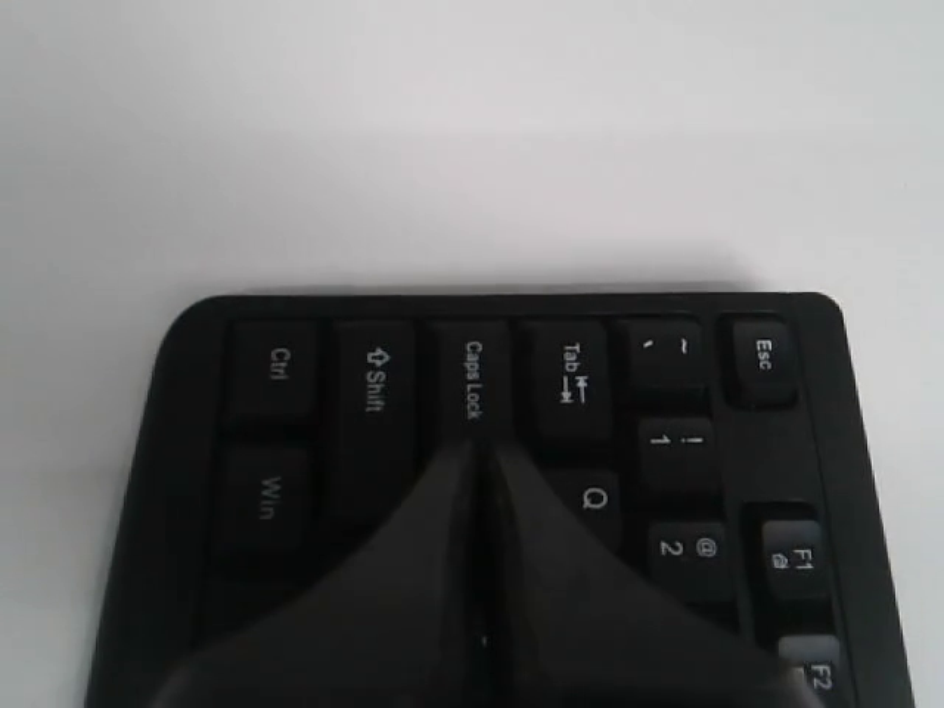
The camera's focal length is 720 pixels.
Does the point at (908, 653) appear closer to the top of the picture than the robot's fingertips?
No.
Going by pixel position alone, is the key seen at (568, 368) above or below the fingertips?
In the frame, the key seen at (568, 368) is above the fingertips.
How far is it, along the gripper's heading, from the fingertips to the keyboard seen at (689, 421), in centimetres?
Approximately 2.2 centimetres.
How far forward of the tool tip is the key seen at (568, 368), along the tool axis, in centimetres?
About 2.8 centimetres, forward only.
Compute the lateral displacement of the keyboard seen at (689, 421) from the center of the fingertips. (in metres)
Best guess: 0.040 metres right.
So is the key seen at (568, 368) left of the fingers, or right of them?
The key seen at (568, 368)? right.
